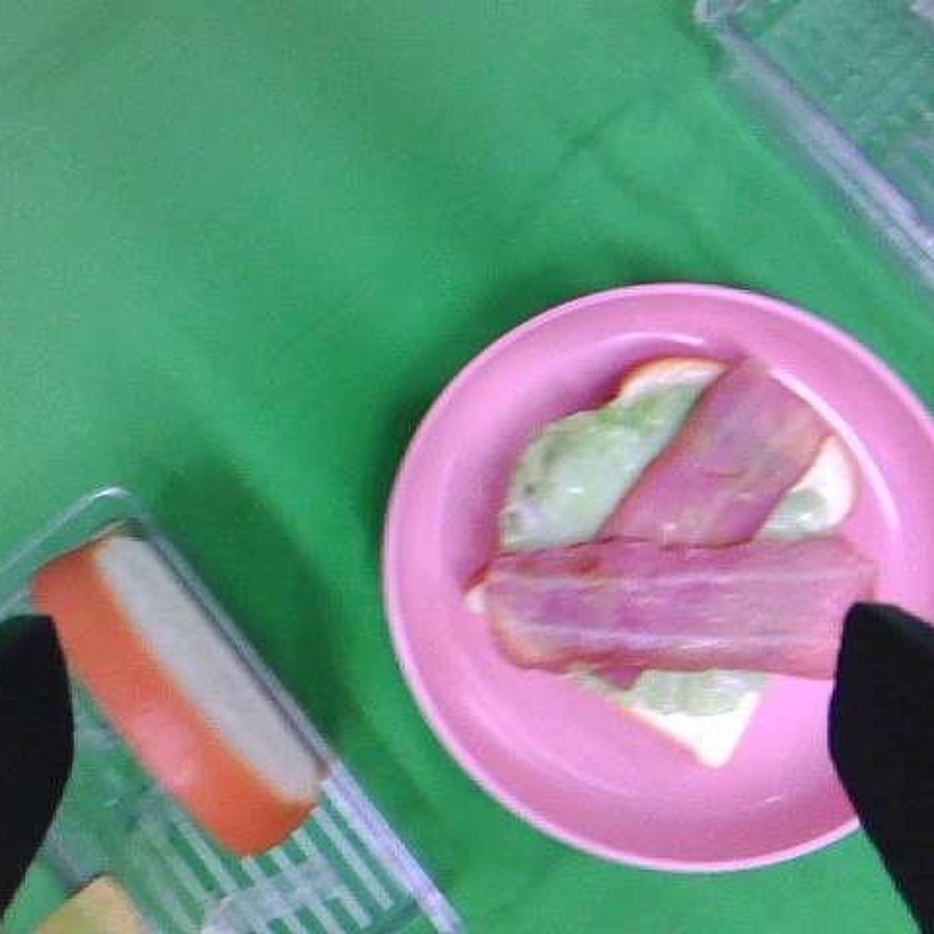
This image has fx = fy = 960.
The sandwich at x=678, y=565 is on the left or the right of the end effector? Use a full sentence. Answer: For alignment with the sandwich at x=678, y=565, the direction of travel is right.
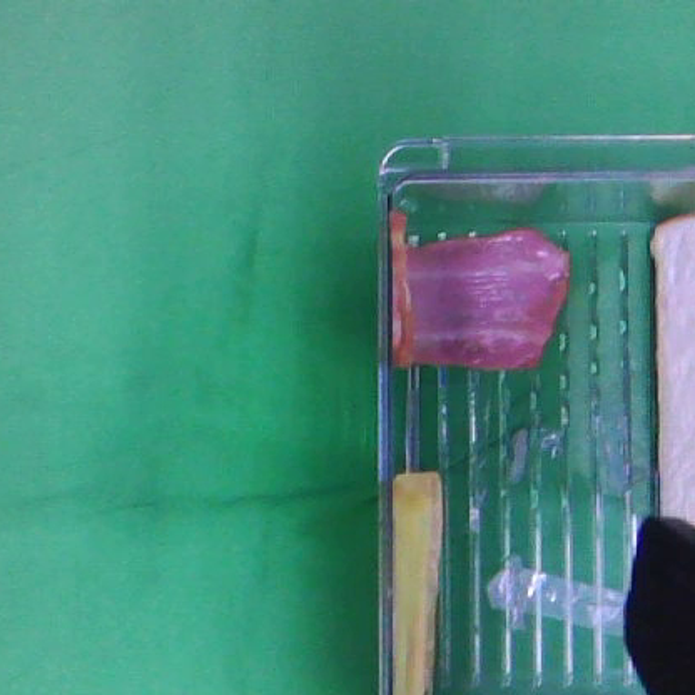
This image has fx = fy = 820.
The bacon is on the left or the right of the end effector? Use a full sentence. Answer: For alignment with the bacon, the direction of travel is right.
